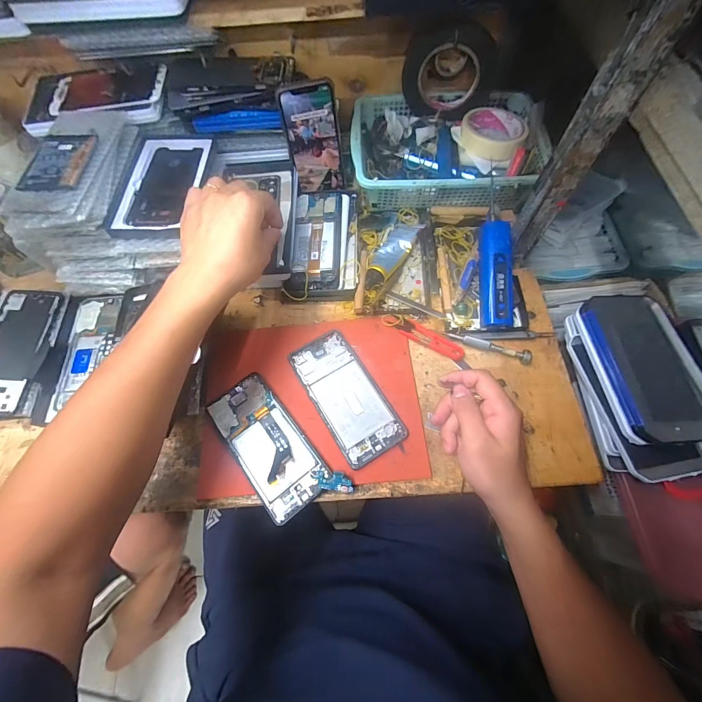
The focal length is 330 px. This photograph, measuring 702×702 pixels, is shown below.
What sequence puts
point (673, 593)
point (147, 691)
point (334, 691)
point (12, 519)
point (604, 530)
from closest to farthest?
1. point (12, 519)
2. point (334, 691)
3. point (673, 593)
4. point (604, 530)
5. point (147, 691)

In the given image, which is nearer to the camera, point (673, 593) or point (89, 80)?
point (673, 593)

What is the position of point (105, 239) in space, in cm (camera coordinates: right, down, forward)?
(-28.5, -12.9, 38.6)

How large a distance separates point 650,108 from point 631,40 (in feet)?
0.17

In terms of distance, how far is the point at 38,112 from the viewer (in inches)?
17.07

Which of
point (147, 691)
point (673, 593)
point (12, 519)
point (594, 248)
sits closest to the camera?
point (12, 519)

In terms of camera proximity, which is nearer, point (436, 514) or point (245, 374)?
point (245, 374)

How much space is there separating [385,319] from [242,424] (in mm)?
218

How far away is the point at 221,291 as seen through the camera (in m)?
0.30

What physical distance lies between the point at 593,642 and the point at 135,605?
71.0 centimetres

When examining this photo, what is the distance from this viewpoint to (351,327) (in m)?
0.43

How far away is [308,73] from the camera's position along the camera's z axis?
1.546 feet

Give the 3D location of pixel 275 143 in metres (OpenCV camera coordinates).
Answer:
(-0.111, -0.306, 0.490)

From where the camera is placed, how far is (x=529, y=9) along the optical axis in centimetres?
41.5

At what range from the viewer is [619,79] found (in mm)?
267

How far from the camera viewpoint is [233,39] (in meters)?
0.43

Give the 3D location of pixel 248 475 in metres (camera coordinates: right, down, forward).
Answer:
(-0.111, 0.134, 0.360)

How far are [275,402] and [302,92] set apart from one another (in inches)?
15.21

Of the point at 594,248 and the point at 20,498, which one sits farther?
the point at 594,248

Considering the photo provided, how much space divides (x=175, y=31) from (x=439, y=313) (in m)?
0.44

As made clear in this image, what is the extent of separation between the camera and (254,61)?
447 millimetres

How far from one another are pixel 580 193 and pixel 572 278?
135 millimetres

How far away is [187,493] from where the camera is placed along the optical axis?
0.37 meters
